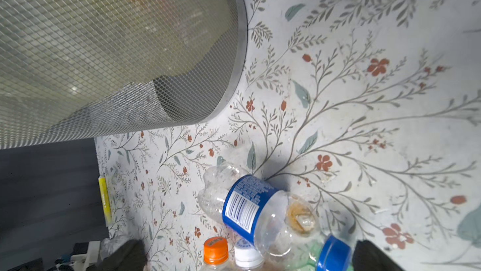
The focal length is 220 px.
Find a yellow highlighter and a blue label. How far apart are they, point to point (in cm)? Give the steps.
Yellow highlighter: at (101, 179), depth ≈ 63.1 cm
Blue label: at (250, 192), depth ≈ 21.3 cm
Difference in the image plane ≈ 43.3 cm
Depth difference = 63.1 - 21.3 = 41.8 cm
Distance = √(difference in the image plane² + depth difference²) = √(43.3² + 41.8²) = 60.2 cm
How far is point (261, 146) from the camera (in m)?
0.261
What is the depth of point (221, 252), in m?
0.267
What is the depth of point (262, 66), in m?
0.254
